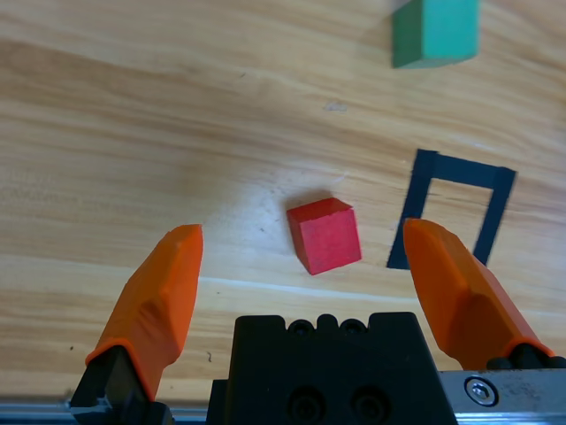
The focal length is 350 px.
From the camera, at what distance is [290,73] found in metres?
0.25

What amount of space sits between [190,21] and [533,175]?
1.023 feet

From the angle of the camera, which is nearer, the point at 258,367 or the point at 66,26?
the point at 258,367

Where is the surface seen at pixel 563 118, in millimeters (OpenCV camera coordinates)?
(247, -85, 302)

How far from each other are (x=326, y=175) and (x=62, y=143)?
0.613 ft

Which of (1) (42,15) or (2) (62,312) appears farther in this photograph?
(2) (62,312)

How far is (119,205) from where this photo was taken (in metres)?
0.25

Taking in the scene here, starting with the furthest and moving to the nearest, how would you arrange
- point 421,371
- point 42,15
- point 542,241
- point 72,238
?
point 542,241 → point 72,238 → point 42,15 → point 421,371

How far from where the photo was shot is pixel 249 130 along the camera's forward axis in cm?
25.2

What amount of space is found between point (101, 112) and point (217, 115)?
0.250ft

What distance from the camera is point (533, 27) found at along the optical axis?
27.7 centimetres

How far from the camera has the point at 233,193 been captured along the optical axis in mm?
260

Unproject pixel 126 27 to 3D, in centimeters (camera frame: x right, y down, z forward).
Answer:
(-10.1, -12.1, 22.2)

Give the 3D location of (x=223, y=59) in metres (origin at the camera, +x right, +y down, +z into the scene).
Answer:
(-0.040, -0.107, 0.238)

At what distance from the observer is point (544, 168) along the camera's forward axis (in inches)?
12.20

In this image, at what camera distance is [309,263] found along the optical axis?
0.24m

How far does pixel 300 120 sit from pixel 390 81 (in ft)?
0.25

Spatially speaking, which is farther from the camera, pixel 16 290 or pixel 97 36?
pixel 16 290

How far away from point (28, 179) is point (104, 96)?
0.248ft

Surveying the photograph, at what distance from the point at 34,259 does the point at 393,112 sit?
0.938 ft

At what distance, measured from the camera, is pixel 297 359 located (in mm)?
70

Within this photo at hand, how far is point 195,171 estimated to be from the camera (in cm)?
25.1

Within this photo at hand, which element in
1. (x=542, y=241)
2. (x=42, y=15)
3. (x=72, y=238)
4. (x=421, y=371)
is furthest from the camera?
(x=542, y=241)
